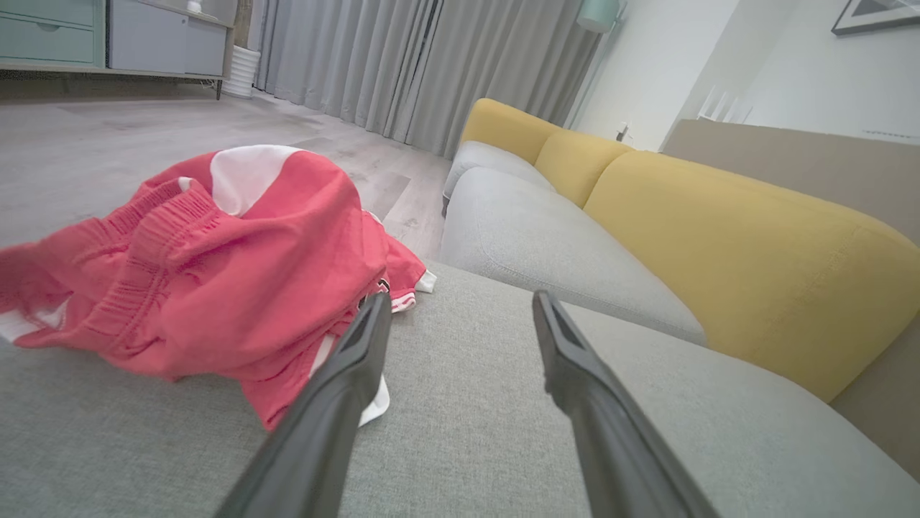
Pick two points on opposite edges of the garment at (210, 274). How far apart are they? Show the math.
True size ≈ 15.2 cm
Edge pixels: (110, 362), (335, 165)
Size in the image = √((335 - 110)² + (362 - 165)²) = 299 px
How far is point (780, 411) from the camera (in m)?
0.42
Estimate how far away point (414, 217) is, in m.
1.73
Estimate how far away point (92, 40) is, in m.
1.43
